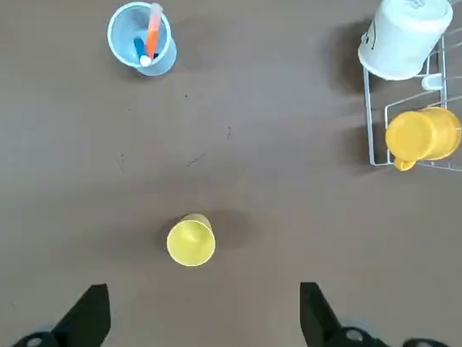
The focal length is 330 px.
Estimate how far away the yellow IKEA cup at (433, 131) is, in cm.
42.6
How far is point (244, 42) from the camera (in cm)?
55.2
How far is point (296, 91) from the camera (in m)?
0.56
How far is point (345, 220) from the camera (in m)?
0.59
